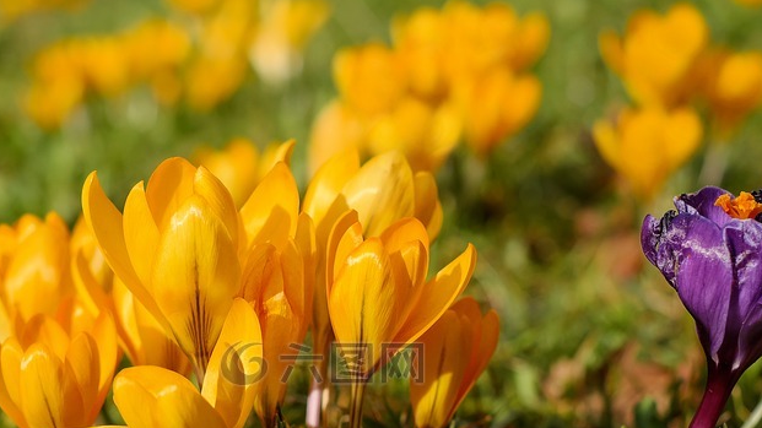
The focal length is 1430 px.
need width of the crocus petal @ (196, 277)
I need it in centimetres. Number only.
1.8

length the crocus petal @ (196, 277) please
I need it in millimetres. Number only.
34

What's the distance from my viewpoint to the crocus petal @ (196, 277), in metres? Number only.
0.299

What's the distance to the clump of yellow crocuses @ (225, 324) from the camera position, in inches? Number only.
11.8

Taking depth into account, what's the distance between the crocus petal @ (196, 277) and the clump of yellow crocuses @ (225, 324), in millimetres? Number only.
11

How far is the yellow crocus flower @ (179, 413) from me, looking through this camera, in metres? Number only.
0.293

